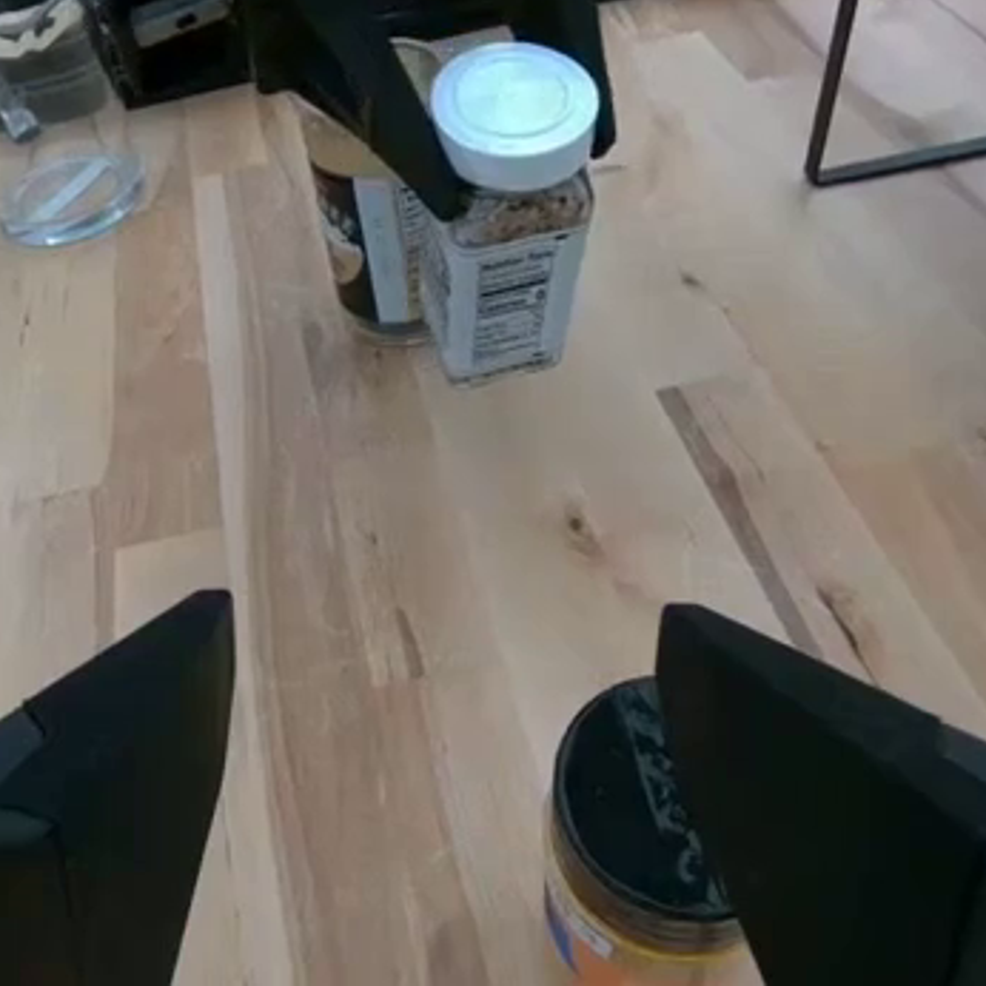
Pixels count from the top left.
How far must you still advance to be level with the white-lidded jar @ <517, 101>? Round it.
That'd be 0.17 metres.

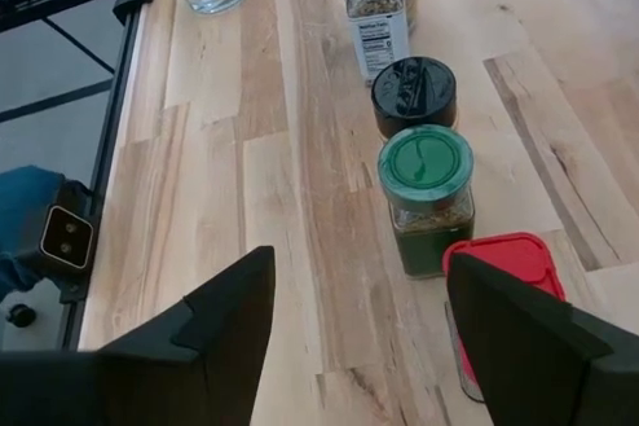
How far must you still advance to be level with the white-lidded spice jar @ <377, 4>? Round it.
That'd be 0.23 metres.

